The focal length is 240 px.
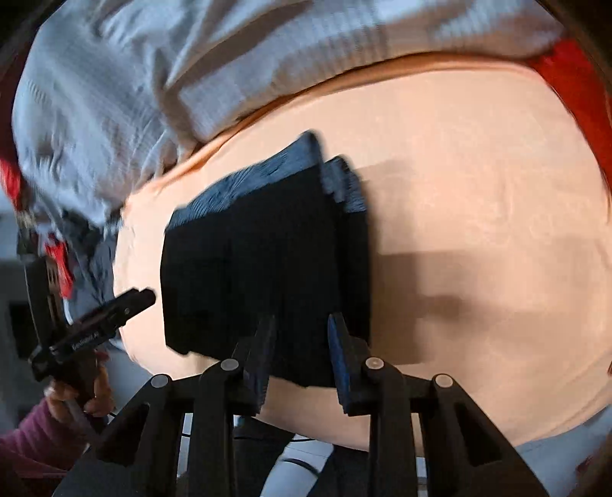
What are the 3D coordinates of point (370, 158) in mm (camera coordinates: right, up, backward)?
(72, 105, -222)

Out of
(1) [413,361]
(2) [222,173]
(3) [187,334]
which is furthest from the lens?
(2) [222,173]

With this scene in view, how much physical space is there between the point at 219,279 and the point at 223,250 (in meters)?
0.029

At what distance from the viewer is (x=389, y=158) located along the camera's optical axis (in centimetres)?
21.0

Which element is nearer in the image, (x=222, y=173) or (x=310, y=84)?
(x=310, y=84)

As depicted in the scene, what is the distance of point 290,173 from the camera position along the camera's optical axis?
170mm

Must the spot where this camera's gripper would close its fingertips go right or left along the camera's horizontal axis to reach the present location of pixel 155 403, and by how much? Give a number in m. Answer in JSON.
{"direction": "left", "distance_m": 0.047}

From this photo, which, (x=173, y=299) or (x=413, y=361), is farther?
(x=173, y=299)

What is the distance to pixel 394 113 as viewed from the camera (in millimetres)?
208

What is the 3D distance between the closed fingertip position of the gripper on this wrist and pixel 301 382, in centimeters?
5.9

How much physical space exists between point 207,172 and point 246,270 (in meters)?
0.272

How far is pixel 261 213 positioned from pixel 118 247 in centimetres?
66.5

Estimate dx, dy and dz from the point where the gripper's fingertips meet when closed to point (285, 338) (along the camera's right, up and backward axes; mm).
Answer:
(-12, -20, -32)

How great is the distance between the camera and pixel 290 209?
16.9cm

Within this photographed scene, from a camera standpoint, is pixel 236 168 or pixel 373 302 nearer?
pixel 373 302

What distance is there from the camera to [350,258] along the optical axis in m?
0.159

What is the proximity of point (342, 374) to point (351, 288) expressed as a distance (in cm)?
8.4

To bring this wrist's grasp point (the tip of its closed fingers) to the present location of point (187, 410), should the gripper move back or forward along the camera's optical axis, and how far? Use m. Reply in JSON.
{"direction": "back", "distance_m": 0.067}

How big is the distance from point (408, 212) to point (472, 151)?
94 millimetres

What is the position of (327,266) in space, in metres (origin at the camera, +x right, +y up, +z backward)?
(0.017, -0.005, -0.153)

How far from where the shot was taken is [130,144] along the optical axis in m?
0.323

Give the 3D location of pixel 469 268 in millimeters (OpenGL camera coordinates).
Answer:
(139, -8, -159)

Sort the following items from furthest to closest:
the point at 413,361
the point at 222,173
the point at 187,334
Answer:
the point at 222,173, the point at 187,334, the point at 413,361

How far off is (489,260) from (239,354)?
0.636 feet

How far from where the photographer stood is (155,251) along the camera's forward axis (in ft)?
1.467

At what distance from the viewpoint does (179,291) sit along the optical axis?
25.6 cm

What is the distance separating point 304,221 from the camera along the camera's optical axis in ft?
0.531
